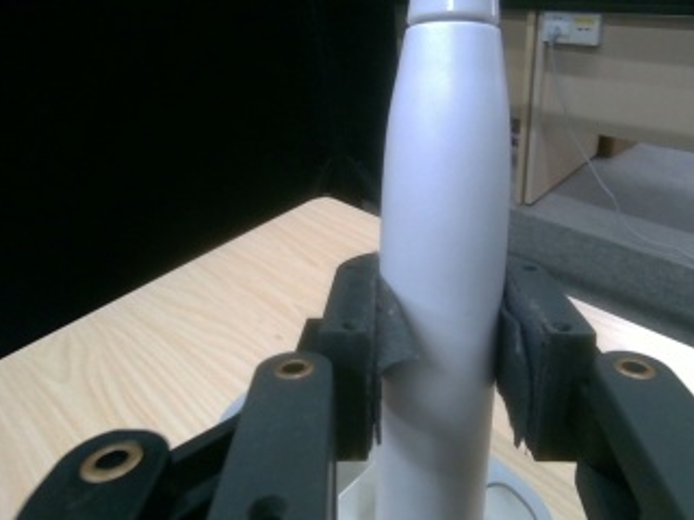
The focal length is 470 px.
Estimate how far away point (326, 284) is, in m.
0.47
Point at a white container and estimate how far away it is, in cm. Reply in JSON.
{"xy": [447, 135], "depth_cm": 8.2}
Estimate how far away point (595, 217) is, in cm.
151.8
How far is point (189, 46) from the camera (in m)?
0.90
